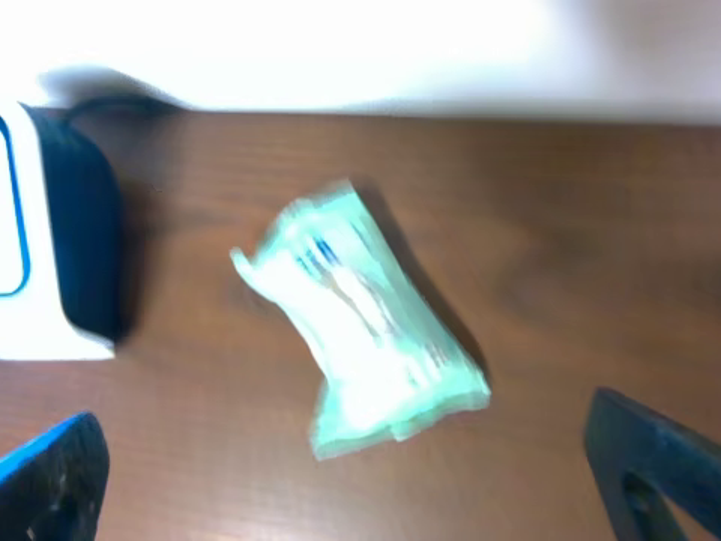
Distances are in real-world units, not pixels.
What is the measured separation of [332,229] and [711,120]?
0.609 feet

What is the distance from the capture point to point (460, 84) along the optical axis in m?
0.237

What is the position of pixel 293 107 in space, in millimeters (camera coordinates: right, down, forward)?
(-38, -91, 270)

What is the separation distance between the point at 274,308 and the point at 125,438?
10.7 centimetres

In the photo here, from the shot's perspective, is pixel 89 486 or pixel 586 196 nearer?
pixel 89 486

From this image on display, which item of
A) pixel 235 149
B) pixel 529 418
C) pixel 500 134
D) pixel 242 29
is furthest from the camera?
pixel 235 149

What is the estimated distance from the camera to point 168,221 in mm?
272

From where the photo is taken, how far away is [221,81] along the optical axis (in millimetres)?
250

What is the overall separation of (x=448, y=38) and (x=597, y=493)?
0.205 metres

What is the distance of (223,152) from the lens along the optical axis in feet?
0.901

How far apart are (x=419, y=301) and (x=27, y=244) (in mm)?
182

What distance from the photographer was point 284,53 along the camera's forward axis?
0.726 feet

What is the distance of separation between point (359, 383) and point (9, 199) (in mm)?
179

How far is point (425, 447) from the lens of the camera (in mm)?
232

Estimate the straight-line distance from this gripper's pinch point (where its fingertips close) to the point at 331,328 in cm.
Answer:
14.4

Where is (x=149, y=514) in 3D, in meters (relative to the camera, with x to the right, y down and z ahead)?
(-0.110, 0.127, 0.246)

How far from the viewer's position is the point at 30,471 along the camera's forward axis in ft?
0.223

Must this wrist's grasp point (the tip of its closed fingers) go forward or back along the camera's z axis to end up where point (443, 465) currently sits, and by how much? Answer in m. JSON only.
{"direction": "forward", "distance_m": 0.135}

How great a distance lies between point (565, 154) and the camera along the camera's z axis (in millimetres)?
245

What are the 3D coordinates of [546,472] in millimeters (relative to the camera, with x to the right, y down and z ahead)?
(83, 91, 223)

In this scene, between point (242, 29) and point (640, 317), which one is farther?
point (640, 317)

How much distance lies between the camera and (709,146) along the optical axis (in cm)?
23.5

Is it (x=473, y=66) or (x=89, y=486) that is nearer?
(x=89, y=486)

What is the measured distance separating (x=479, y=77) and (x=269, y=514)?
0.233 metres

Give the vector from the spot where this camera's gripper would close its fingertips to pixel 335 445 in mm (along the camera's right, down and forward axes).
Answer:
(-7, 51, 143)

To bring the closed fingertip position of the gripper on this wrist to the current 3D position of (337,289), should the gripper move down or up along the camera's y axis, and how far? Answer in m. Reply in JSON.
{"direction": "up", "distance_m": 0.025}

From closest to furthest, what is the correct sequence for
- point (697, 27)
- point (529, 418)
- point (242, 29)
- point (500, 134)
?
point (697, 27) < point (242, 29) < point (529, 418) < point (500, 134)
